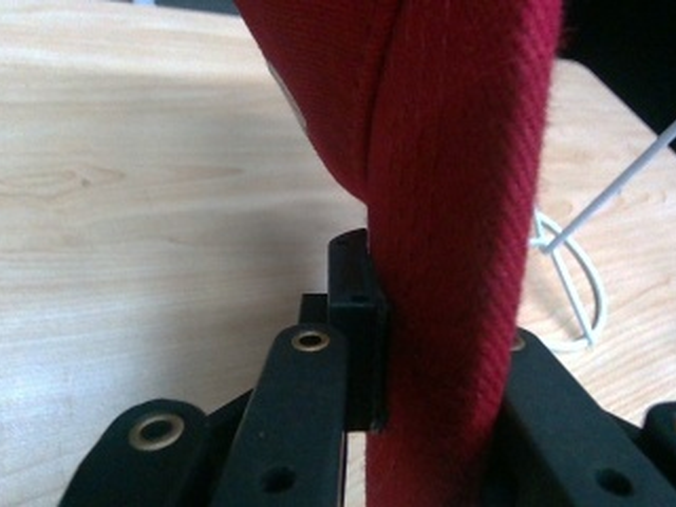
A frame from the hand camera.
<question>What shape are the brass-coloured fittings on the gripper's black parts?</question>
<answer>Round rings</answer>
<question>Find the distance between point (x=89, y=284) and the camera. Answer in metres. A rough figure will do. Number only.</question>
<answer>0.22</answer>
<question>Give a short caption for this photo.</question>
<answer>Gripper holding red fabric</answer>
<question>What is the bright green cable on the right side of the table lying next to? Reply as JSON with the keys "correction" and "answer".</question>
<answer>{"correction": "The cable on the right is white, not bright green.", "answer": "It lies beside the cloth held by the gripper."}</answer>
